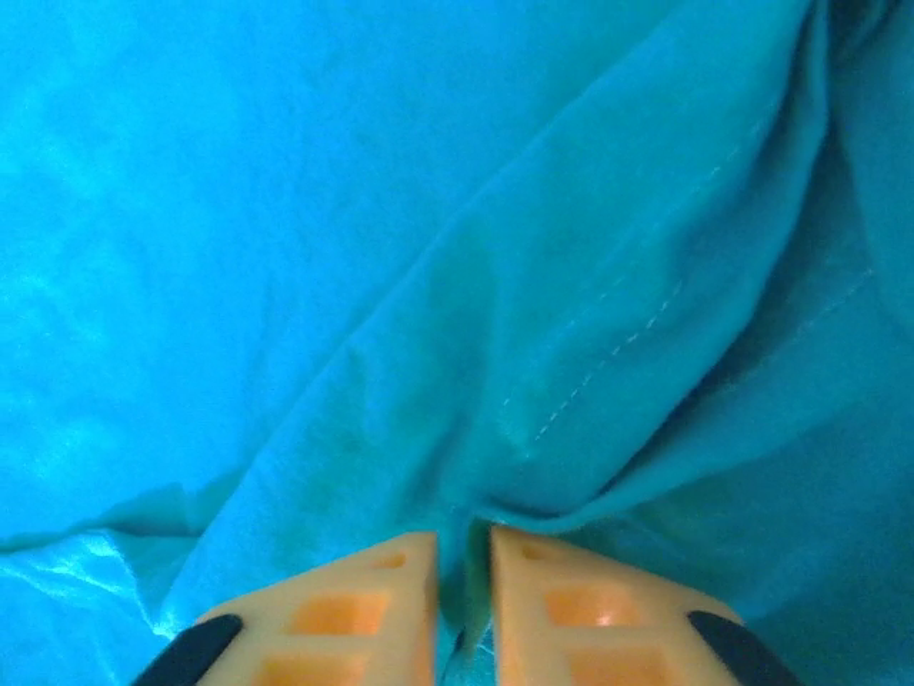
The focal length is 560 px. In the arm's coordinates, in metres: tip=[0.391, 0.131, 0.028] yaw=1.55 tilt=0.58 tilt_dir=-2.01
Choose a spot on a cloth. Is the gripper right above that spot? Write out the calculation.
Cloth: at (357, 213)
Spot straight below the gripper: (469, 550)
Offset right in the picture: about -0.027 m
Offset up in the picture: about 0.056 m
Picture right, in the arm's axes = (cos(yaw), sin(yaw)) = (cos(1.55), sin(1.55)) = (0.021, 1.000)
Picture up, in the arm's axes = (-sin(yaw), cos(yaw)) = (-1.000, 0.021)
Move = offset right * picture right + offset up * picture up = -0.027 * (0.021, 1.000) + 0.056 * (-1.000, 0.021) = (-0.057, -0.026) m
New position = tip + move = (0.391, 0.131) + (-0.057, -0.026) = (0.334, 0.105) m
Distance to move = sqrt((-0.057)^2 + (-0.026)^2) = 0.063 m
Lined up (within 0.02 m)? 0.063 >= 0.02, so no
